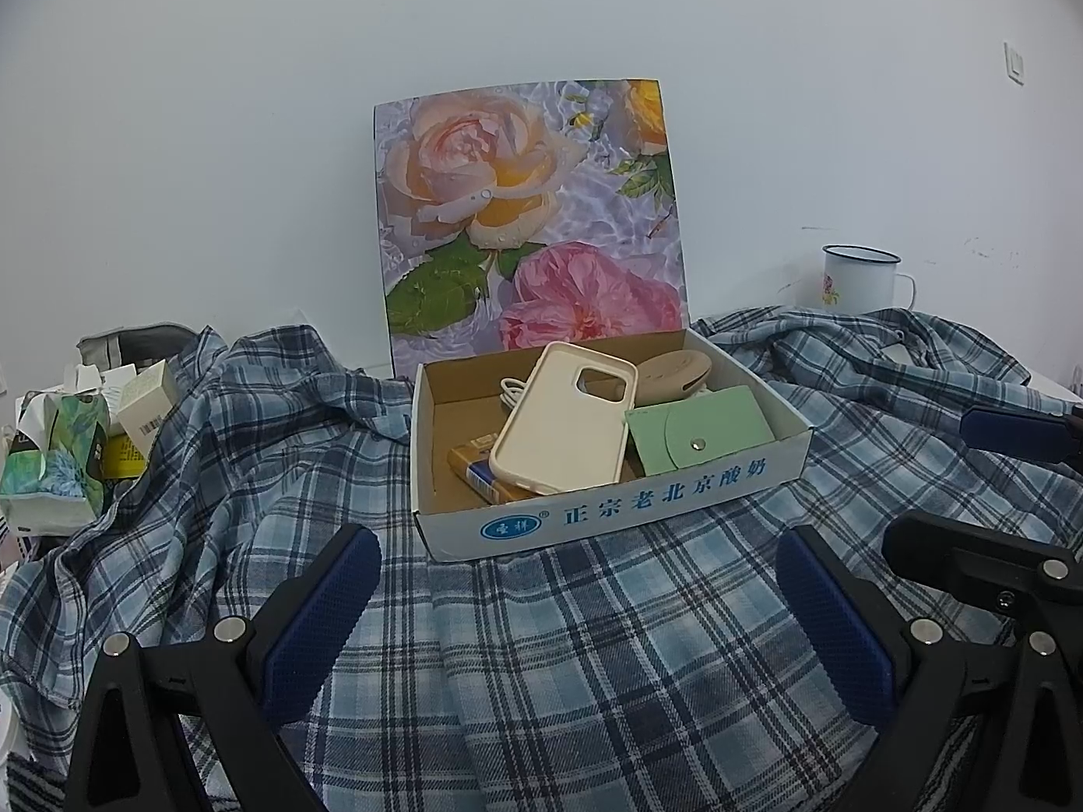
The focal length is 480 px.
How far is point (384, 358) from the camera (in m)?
0.53
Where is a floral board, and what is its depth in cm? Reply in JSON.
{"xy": [529, 216], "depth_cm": 43.5}
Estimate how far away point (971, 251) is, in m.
0.68
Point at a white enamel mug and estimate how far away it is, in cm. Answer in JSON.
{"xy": [858, 283], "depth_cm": 49.2}
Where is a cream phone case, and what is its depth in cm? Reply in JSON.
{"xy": [564, 438], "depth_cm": 28.7}
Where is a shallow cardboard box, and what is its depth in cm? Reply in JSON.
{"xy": [455, 392], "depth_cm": 38.9}
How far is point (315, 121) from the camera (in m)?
0.40
